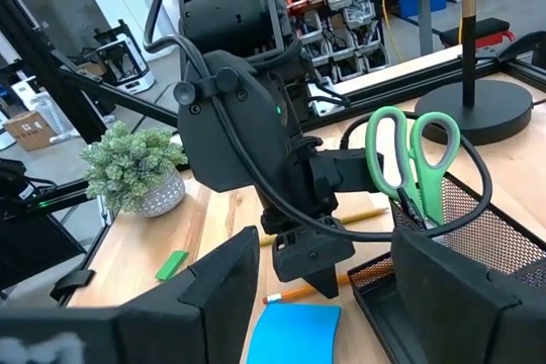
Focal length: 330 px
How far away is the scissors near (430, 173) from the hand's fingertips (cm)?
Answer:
17.5cm
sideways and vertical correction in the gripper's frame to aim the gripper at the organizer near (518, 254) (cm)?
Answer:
Right by 13.7cm, then down by 6.2cm
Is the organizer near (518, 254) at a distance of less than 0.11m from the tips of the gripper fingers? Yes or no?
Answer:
No
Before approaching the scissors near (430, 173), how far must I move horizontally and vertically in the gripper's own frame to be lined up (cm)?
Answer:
Right by 9.5cm, then down by 2.5cm
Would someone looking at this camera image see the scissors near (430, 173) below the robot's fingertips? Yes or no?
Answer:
No
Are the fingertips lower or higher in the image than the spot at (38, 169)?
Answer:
Lower
